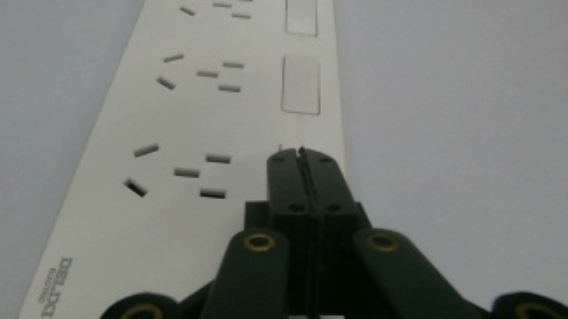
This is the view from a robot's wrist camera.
[request] If the photo were rotated a quarter turn counterclockwise, would the power strip end up nearer the top or bottom?
[1] top
[2] bottom
[reply] [2]
[request] If this photo were rotated a quarter turn counterclockwise, would the rocker switch end up below or above the power strip?
[1] above
[2] below
[reply] [1]
[request] If y coordinates were measured upward from the bottom edge of the photo, which of the power strip or the rocker switch would have the larger y?
[1] the rocker switch
[2] the power strip
[reply] [1]
